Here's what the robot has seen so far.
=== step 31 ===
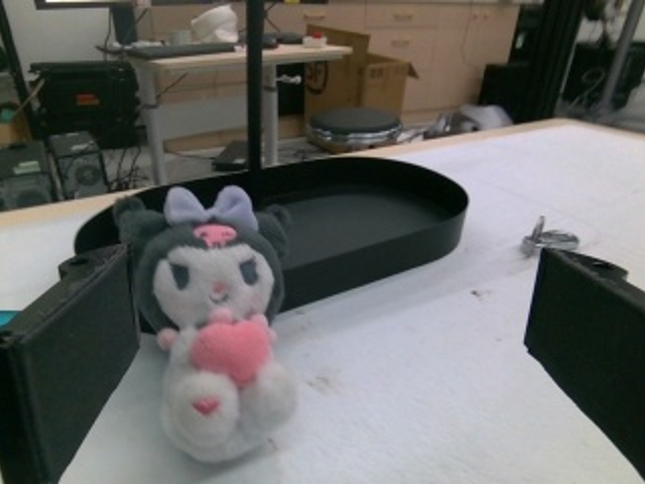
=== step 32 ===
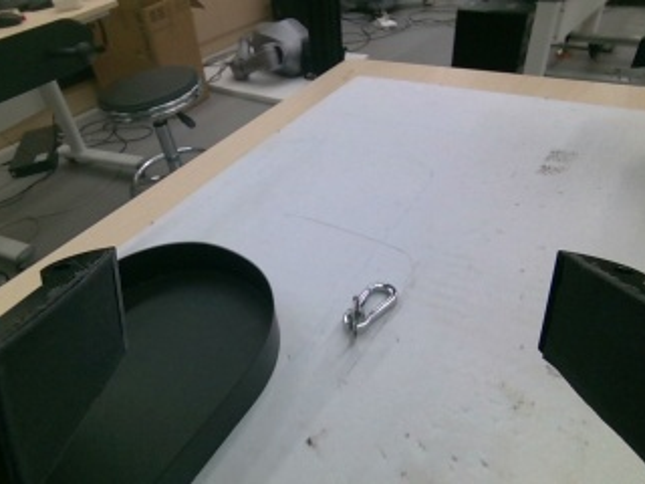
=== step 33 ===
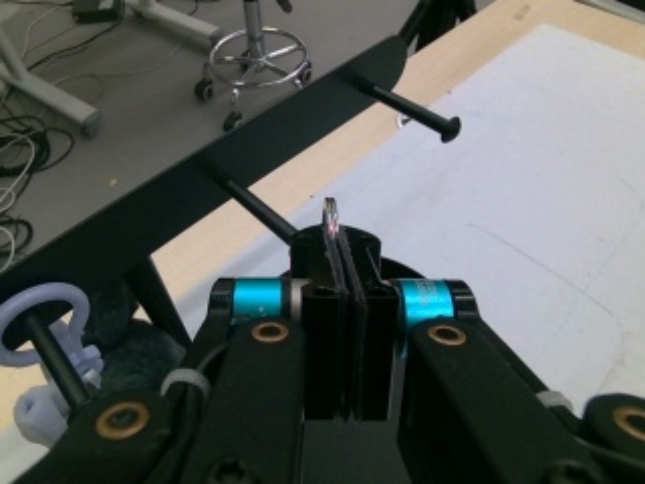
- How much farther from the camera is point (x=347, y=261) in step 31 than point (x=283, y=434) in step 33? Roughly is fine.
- 0.2 m
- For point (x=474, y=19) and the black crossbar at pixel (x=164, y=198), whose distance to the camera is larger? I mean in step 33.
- point (x=474, y=19)
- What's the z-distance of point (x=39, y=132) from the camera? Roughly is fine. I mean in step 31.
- ~2.3 m
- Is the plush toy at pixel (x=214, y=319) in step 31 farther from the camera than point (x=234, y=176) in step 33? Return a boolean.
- true
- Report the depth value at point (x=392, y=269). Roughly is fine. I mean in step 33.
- ~0.3 m
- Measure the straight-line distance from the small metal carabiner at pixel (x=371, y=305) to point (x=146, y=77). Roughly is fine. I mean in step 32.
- ~1.3 m
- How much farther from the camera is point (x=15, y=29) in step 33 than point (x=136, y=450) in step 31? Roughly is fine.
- 1.5 m
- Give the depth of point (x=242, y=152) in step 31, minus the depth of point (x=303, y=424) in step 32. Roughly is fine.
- 2.2 m
